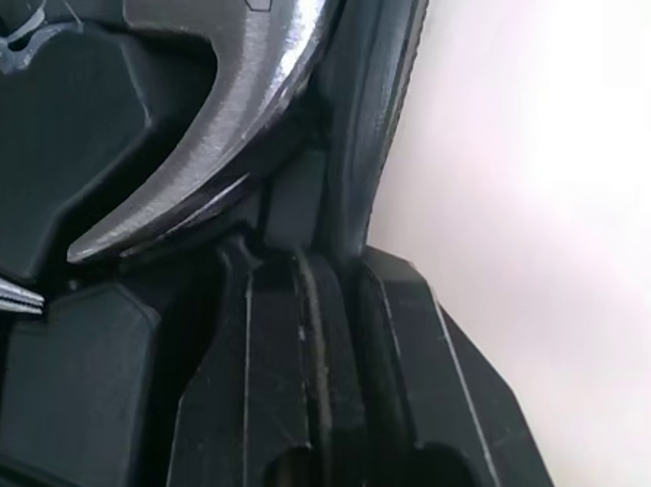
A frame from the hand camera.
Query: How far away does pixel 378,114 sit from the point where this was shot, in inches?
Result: 3.4 inches.
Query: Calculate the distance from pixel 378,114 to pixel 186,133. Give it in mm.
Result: 31 millimeters.
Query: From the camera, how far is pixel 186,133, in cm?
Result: 9.2 centimeters.
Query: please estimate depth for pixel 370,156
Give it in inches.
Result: 3.5 inches.
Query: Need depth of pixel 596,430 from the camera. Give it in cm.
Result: 10.0 centimeters.
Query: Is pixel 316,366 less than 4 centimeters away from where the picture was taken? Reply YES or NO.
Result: NO.
